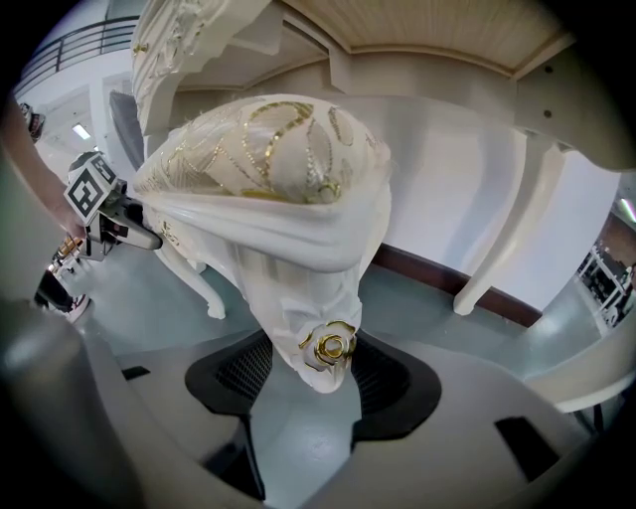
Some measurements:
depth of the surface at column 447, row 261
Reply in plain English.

16.5 in from the camera.

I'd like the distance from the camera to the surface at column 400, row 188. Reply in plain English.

Somewhere near 15.1 in.

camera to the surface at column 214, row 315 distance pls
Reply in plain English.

Its depth is about 16.5 in.

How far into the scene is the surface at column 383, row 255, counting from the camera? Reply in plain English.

Looks like 21.5 in.

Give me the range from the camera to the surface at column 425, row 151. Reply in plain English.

Somewhere near 11.4 in.

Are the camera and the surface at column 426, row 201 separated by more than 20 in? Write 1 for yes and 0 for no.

0

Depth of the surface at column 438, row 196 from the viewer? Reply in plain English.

That's 13.2 in.

